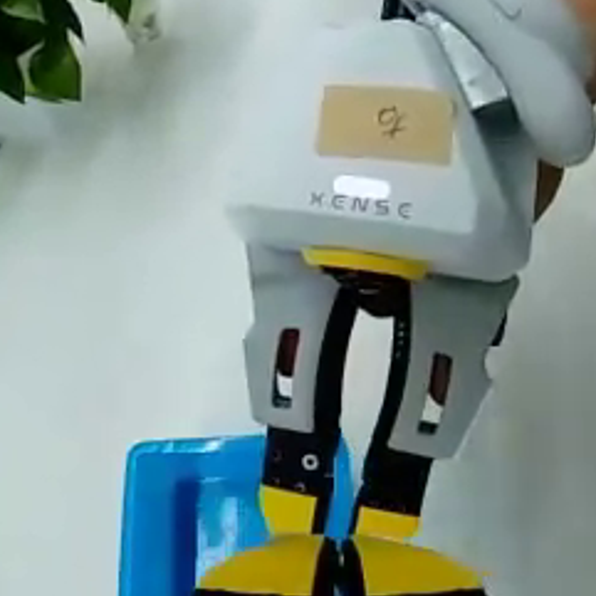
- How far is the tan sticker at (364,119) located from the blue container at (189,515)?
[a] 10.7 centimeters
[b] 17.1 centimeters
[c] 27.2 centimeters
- c
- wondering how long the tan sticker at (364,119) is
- 2.5 centimeters.
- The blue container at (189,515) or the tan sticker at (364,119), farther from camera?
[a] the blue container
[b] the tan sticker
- a
